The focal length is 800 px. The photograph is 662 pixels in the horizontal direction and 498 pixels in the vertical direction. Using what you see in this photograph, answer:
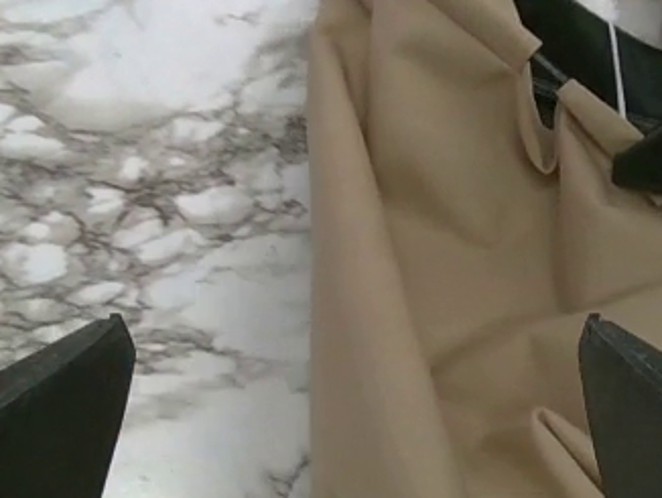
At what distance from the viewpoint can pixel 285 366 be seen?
0.404 metres

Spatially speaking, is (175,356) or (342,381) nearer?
(342,381)

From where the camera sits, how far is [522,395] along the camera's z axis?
0.346m

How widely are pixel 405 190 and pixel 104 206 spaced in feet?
0.525

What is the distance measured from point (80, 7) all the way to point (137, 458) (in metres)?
0.262

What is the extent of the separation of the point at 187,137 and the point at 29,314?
0.414 ft

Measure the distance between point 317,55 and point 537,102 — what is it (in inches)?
4.32

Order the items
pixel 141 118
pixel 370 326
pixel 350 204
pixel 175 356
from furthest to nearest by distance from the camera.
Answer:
pixel 141 118, pixel 175 356, pixel 350 204, pixel 370 326

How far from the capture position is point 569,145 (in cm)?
35.7

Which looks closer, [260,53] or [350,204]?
[350,204]

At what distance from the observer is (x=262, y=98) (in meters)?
0.466

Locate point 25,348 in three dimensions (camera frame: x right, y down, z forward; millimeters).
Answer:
(-144, 47, 388)

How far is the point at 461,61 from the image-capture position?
369mm

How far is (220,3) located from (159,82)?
0.069 meters

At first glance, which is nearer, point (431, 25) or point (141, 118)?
point (431, 25)

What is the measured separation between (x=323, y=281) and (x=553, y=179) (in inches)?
4.86

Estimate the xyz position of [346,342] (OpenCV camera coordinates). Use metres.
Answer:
(0.006, 0.037, 0.315)

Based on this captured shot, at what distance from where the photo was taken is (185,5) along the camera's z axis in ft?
1.586

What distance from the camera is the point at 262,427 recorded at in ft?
1.280

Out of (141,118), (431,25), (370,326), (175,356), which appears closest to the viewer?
(370,326)

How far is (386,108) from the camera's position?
372mm

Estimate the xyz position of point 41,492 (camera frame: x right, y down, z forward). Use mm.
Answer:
(-41, 35, 116)

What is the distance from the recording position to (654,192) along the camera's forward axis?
1.121 ft
